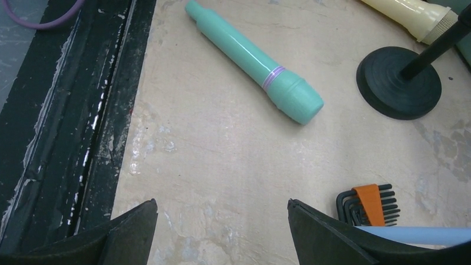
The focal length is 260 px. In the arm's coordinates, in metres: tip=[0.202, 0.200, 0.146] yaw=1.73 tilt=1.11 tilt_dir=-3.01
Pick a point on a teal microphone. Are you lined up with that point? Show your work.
Teal microphone: at (291, 93)
Where the gripper would land, going straight down: (216, 224)
Offset right in the image ≈ 0.085 m
Offset up in the image ≈ 0.140 m
Image right, in the arm's axes = (cos(yaw), sin(yaw)) = (cos(1.73), sin(1.73)) = (-0.159, 0.987)
Image up, in the arm's axes = (-sin(yaw), cos(yaw)) = (-0.987, -0.159)
Move = offset right * image right + offset up * image up = 0.085 * (-0.159, 0.987) + 0.140 * (-0.987, -0.159) = (-0.152, 0.062) m
New position = tip + move = (0.202, 0.200) + (-0.152, 0.062) = (0.050, 0.262) m
Length of the move = sqrt((-0.152)^2 + 0.062^2) = 0.164 m
Lined up (within 0.02 m)? 0.164 >= 0.02, so no
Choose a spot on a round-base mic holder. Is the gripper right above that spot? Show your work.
Round-base mic holder: at (402, 98)
Where the gripper would land, going straight down: (216, 224)
Offset right in the image ≈ 0.238 m
Offset up in the image ≈ 0.151 m
Image right, in the arm's axes = (cos(yaw), sin(yaw)) = (cos(1.73), sin(1.73)) = (-0.159, 0.987)
Image up, in the arm's axes = (-sin(yaw), cos(yaw)) = (-0.987, -0.159)
Move = offset right * image right + offset up * image up = 0.238 * (-0.159, 0.987) + 0.151 * (-0.987, -0.159) = (-0.187, 0.211) m
New position = tip + move = (0.202, 0.200) + (-0.187, 0.211) = (0.015, 0.411) m
Length of the move = sqrt((-0.187)^2 + 0.211^2) = 0.282 m
Lined up (within 0.02 m)? 0.282 >= 0.02, so no
